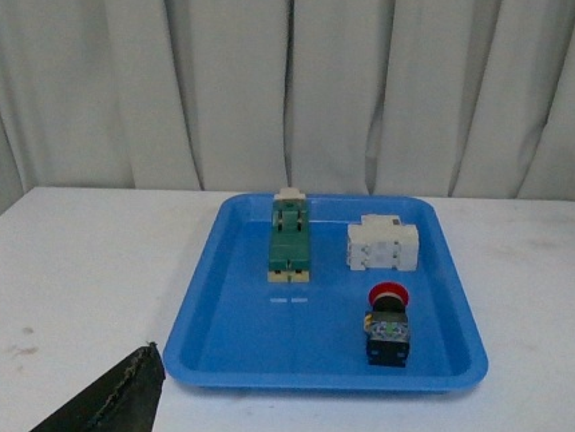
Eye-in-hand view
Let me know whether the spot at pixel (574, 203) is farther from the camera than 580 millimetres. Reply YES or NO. YES
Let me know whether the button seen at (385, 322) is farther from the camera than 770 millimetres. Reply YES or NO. NO
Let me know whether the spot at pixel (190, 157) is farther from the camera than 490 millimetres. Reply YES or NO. YES
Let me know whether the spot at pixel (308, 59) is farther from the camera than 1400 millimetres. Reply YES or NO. NO
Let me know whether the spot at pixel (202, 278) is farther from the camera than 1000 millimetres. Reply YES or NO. NO
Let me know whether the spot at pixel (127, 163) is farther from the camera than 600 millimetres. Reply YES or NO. YES
